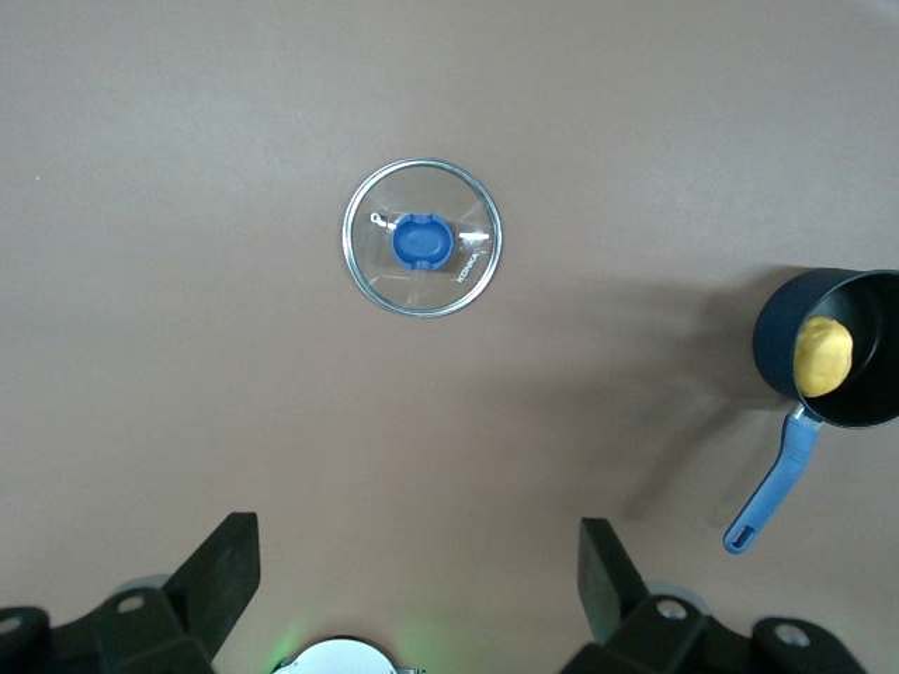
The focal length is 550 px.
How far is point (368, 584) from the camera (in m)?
0.698
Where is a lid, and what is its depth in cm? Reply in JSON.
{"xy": [420, 238], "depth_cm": 54.8}
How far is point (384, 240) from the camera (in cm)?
60.2
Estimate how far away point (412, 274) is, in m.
0.611
